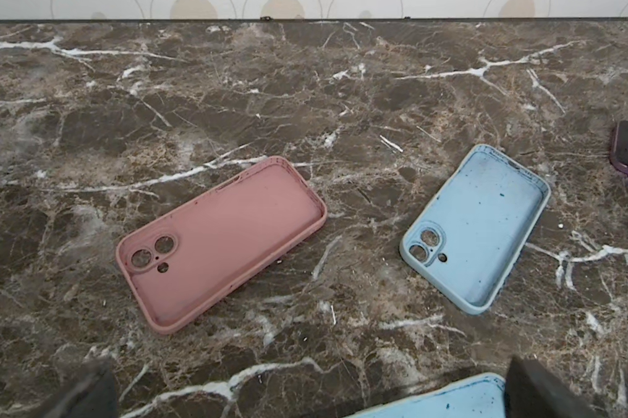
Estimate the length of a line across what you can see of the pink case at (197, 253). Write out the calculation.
Real span ~ 14.9 cm
Edges: (133, 294), (307, 185)
Apparent span = sqrt((307 - 133)**2 + (294 - 185)**2) = 205 px
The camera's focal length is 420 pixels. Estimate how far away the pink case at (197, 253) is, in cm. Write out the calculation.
Depth = focal length * real span / apparent span = 420 * 14.9 / 205 = 30.5 cm
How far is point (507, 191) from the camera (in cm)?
36.9
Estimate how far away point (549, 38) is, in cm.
53.1
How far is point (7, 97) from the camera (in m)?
0.39
